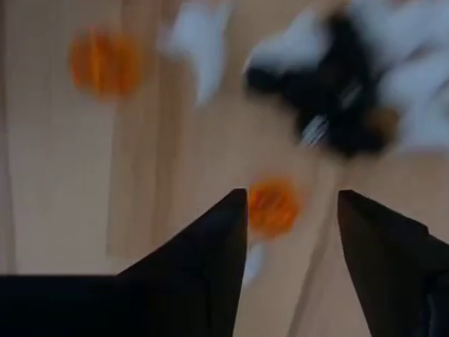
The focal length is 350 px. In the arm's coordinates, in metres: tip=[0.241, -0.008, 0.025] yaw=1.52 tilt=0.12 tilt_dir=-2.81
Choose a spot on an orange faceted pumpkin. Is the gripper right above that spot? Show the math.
Orange faceted pumpkin: pixel (272, 198)
Where the gripper would land: (297, 178)
Error right in the picture: about -0.010 m
Error up in the picture: about -0.007 m
Picture right, in the arm's axes = (cos(yaw), sin(yaw)) = (cos(1.52), sin(1.52)) = (0.051, 0.999)
Picture up, in the arm's axes = (-sin(yaw), cos(yaw)) = (-0.999, 0.051)
Move = error right * picture right + error up * picture up = -0.010 * (0.051, 0.999) + (-0.007) * (-0.999, 0.051) = (0.006, -0.010) m
Goal = tip + move = (0.241, -0.008) + (0.006, -0.010) = (0.247, -0.018) m
Distance to move = sqrt(0.006^2 + (-0.010)^2) = 0.012 m
Lined up (within 0.02 m)? 0.012 < 0.02, so yes
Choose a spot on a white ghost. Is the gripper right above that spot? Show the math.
White ghost: pixel (194, 40)
Where the gripper would land: (297, 178)
Error right in the picture: about -0.036 m
Error up in the picture: about 0.053 m
Picture right, in the arm's axes = (cos(yaw), sin(yaw)) = (cos(1.52), sin(1.52)) = (0.051, 0.999)
Picture up, in the arm's axes = (-sin(yaw), cos(yaw)) = (-0.999, 0.051)
Move = error right * picture right + error up * picture up = -0.036 * (0.051, 0.999) + 0.053 * (-0.999, 0.051) = (-0.055, -0.033) m
Goal = tip + move = (0.241, -0.008) + (-0.055, -0.033) = (0.186, -0.041) m
Distance to move = sqrt((-0.055)^2 + (-0.033)^2) = 0.064 m
Lined up (within 0.02 m)? 0.064 >= 0.02, so no
